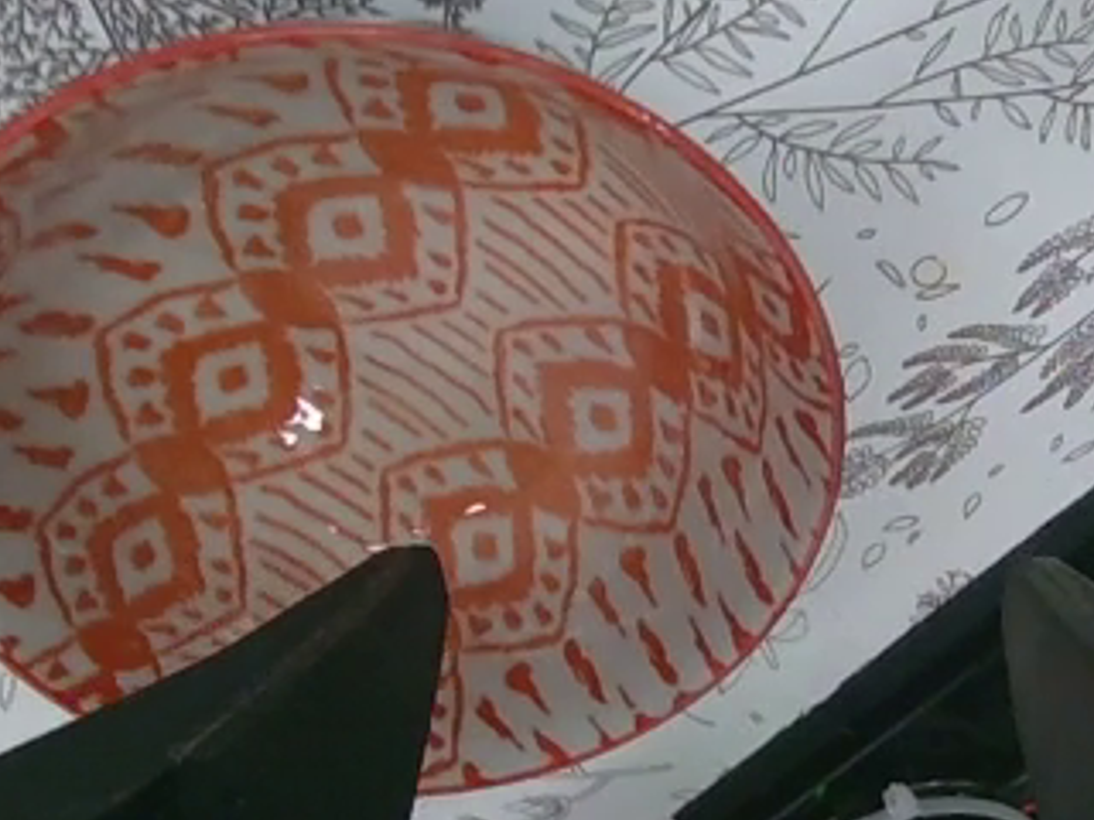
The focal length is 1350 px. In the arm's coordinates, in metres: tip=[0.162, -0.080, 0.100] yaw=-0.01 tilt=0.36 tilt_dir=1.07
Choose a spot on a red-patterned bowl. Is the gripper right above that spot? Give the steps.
Red-patterned bowl: at (285, 302)
Spot straight below the gripper: (649, 310)
Offset right in the image ≈ -0.055 m
Offset up in the image ≈ 0.001 m
Image right, in the arm's axes = (cos(yaw), sin(yaw)) = (cos(-0.01), sin(-0.01)) = (1.000, -0.010)
Image up, in the arm's axes = (-sin(yaw), cos(yaw)) = (0.010, 1.000)
Move = offset right · image right + offset up · image up = -0.055 · (1.000, -0.010) + 0.001 · (0.010, 1.000) = (-0.055, 0.002) m
Target = tip + move = (0.162, -0.080) + (-0.055, 0.002) = (0.107, -0.078) m
Distance to move = √((-0.055)² + 0.002²) = 0.055 m
Lined up (within 0.02 m)? 0.055 ≥ 0.02, so no
